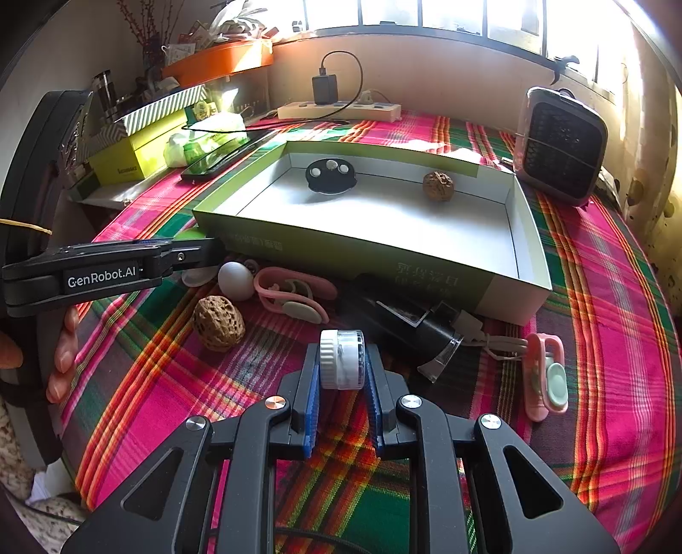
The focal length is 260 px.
### How far apart, point to point, are the black disc located at (330, 176) and the small white-capped jar located at (342, 360)?
Straight line: 177 millimetres.

### How far apart, point to point, are point (300, 486) and point (486, 341)?
Straight line: 117 millimetres.

### How far apart, point to point, are point (272, 176) and point (232, 257)?
Straight line: 112 millimetres.

### How far apart, point to point, are point (533, 353) and point (439, 113)?
Straight line: 566 millimetres.

### What depth does the camera see the black disc located at (330, 176) at?
The camera is 224 millimetres from the black disc located at (330, 176).

### camera to the small white-capped jar located at (342, 360) distance pls
Maybe 103 millimetres.

### Camera distance of point (439, 113)?
Approximately 465 millimetres.

